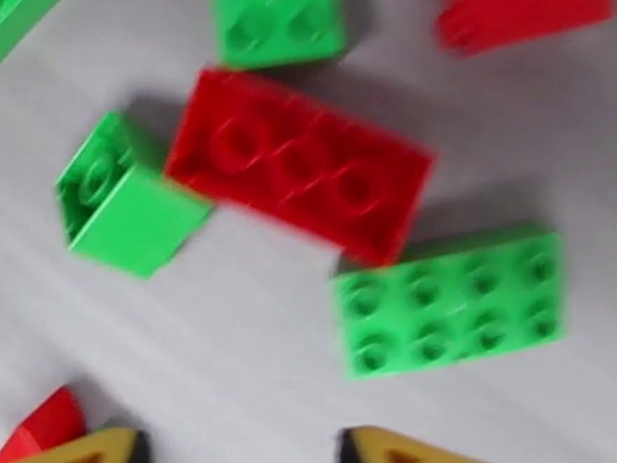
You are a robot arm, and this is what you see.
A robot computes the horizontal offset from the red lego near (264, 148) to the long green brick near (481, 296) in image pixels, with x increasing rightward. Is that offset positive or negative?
positive

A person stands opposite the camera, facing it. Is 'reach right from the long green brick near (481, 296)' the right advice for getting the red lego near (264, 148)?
yes

